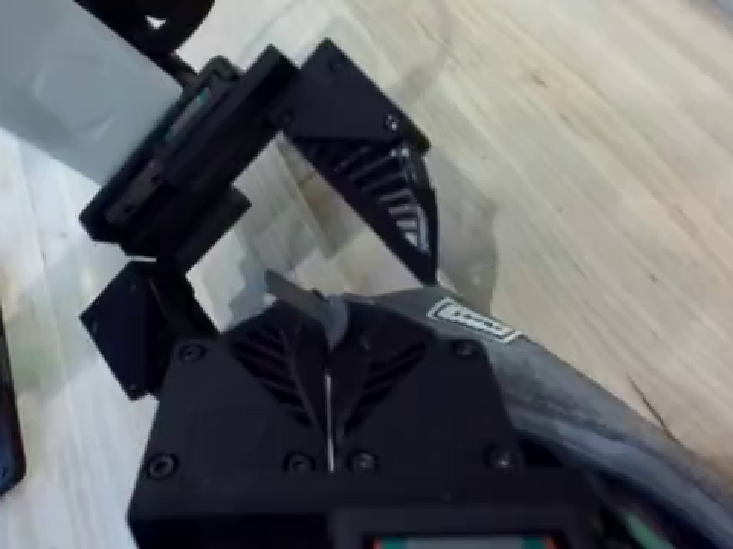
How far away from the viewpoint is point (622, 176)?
273 mm

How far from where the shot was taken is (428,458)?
0.371 ft

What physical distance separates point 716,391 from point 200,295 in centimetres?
28.5

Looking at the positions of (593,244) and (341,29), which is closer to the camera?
(593,244)

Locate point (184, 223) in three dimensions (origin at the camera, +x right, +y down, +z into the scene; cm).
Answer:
(-8.7, -2.4, 25.9)

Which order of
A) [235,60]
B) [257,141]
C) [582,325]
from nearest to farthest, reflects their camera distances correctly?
1. [257,141]
2. [582,325]
3. [235,60]

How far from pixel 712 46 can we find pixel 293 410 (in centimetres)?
26.7

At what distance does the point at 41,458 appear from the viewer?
0.392 metres

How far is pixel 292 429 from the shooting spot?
0.121m

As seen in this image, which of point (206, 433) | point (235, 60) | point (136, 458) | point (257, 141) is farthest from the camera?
point (235, 60)

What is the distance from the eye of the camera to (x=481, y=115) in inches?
12.30

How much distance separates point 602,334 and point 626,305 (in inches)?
0.66

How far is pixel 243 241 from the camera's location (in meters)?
0.362

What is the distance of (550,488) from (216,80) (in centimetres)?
19.8

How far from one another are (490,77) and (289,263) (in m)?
0.158

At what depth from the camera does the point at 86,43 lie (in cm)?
20.4

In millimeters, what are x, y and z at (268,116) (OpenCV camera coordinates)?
(-42, -67, 231)

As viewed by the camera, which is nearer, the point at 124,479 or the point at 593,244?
the point at 593,244

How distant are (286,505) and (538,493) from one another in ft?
0.147

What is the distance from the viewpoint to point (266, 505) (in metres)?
0.100

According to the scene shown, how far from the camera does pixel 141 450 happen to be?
0.355 meters

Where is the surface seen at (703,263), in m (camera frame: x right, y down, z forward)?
(0.144, -0.005, 0.250)

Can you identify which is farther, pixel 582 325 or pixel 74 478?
pixel 74 478
